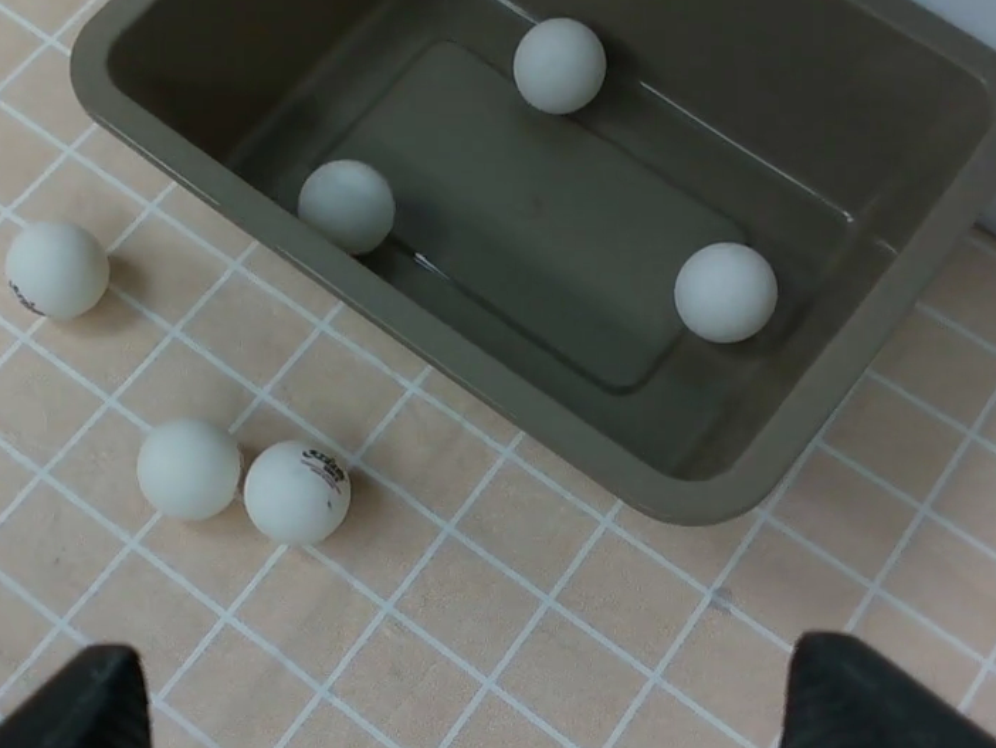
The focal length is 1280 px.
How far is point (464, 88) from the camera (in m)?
0.589
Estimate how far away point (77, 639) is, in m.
0.489
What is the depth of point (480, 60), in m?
0.595
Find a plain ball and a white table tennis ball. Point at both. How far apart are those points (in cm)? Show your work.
Plain ball: at (559, 60), depth ≈ 55.2 cm
White table tennis ball: at (724, 280), depth ≈ 51.3 cm
Gap in the image plane ≈ 11.6 cm
Depth gap = 55.2 - 51.3 = 3.9 cm
Distance = sqrt(gap in the image plane^2 + depth gap^2) = sqrt(11.6^2 + 3.9^2) = 12.2 cm
